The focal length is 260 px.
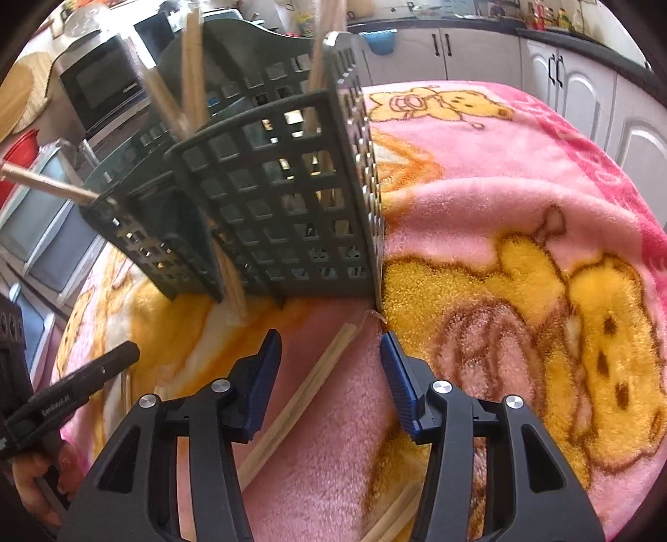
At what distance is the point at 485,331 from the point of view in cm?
10.6

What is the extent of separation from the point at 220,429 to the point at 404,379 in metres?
0.06

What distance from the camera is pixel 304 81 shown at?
10.3 cm

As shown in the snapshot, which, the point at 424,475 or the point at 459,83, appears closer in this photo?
the point at 424,475

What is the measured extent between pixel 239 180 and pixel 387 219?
0.353ft

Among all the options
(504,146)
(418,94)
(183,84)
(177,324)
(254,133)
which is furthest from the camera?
(418,94)

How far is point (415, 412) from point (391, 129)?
0.914 feet

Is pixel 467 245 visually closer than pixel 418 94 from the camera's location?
Yes

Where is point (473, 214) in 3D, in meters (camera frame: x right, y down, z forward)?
(0.091, -0.038, 0.143)

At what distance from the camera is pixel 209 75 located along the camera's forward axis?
0.329 feet

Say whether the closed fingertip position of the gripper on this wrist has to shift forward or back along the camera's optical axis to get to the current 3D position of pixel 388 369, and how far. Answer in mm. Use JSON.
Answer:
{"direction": "back", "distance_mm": 28}

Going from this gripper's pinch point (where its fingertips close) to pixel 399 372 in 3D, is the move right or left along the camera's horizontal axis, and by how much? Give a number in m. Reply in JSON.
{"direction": "right", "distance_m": 0.024}

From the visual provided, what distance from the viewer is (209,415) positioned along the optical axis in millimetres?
62

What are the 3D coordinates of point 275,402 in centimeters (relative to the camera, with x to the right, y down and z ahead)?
(-2.8, 6.4, 11.5)

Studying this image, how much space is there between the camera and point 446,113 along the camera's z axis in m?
0.26

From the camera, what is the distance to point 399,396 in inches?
3.29

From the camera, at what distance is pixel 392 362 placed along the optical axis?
9.8 centimetres

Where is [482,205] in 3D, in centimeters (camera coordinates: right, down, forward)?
(9.9, -4.5, 14.1)

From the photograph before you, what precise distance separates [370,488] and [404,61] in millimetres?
1460

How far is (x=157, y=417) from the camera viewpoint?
5.7 centimetres

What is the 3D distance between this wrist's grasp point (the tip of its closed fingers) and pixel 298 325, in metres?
0.02

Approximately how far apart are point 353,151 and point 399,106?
1.027 ft

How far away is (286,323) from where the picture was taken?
14.1 cm

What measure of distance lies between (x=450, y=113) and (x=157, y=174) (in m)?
0.32

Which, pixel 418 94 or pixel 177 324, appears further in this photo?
pixel 418 94

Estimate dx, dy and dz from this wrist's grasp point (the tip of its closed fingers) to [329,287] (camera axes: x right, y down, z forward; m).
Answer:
(-0.002, -0.029, 0.004)

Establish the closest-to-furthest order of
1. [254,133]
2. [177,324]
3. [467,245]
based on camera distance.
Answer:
[254,133]
[467,245]
[177,324]
